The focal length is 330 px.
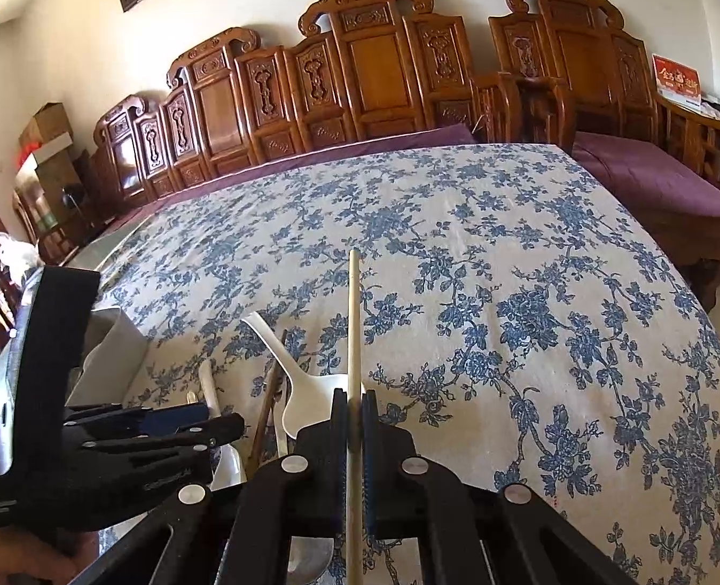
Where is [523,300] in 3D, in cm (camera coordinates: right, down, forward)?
(13.2, 0.4, 24.3)

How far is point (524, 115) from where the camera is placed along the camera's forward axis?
0.56 m

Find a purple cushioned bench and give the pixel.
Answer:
(650,184)

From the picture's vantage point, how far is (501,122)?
2.229ft

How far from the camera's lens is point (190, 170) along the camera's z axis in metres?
1.37

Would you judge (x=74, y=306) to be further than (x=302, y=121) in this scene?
No

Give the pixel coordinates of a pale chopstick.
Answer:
[353,333]

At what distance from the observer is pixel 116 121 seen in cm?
128.7

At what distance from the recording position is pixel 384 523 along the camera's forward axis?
0.199 feet

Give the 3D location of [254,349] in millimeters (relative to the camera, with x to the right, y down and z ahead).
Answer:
(-90, 48, 266)

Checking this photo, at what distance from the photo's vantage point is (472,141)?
90.2 cm

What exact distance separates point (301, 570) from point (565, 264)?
12.29 inches

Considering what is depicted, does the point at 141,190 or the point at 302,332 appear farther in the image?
the point at 141,190

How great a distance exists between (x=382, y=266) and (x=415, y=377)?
0.13m

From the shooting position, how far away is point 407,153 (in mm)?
577

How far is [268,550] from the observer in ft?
0.15

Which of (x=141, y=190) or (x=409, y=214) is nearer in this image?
(x=409, y=214)

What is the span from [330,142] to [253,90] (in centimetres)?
42.7

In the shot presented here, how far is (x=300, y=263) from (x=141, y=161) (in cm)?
167.8
